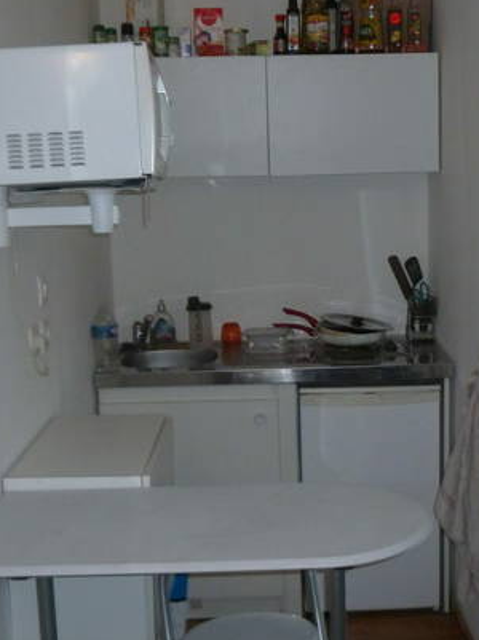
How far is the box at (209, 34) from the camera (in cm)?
356.1
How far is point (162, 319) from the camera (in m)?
3.823
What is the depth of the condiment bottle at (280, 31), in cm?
354.1
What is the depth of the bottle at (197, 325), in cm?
394.3
